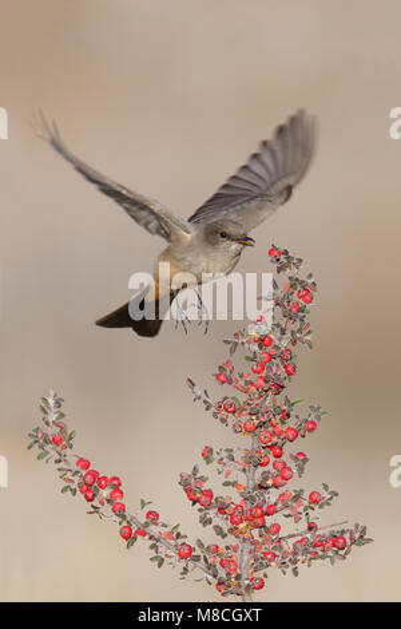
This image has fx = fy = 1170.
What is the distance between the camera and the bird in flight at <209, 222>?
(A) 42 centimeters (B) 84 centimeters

B

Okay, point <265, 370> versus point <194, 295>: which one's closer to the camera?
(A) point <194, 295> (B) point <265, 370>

B

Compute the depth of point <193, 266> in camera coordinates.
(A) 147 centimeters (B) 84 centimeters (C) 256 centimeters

B

